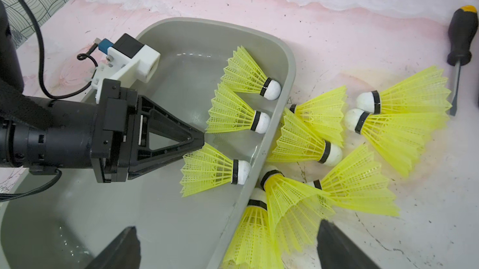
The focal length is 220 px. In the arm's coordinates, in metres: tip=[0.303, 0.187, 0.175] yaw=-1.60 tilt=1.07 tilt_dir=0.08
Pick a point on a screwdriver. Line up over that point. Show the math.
Screwdriver: pixel (461, 34)
Where the gripper would land: (251, 253)
Error right in the picture ≈ 0.277 m
Error up in the picture ≈ 0.222 m
Picture right, in the arm's axes = (cos(yaw), sin(yaw)) = (cos(-1.60), sin(-1.60)) = (-0.029, -1.000)
Picture up, in the arm's axes = (-sin(yaw), cos(yaw)) = (1.000, -0.029)
Move = error right · picture right + error up · picture up = 0.277 · (-0.029, -1.000) + 0.222 · (1.000, -0.029) = (0.214, -0.283) m
New position = tip + move = (0.303, 0.187) + (0.214, -0.283) = (0.517, -0.096) m
Distance to move = √(0.214² + (-0.283)²) = 0.355 m
Already lined up (within 0.02 m)? 0.355 ≥ 0.02, so no
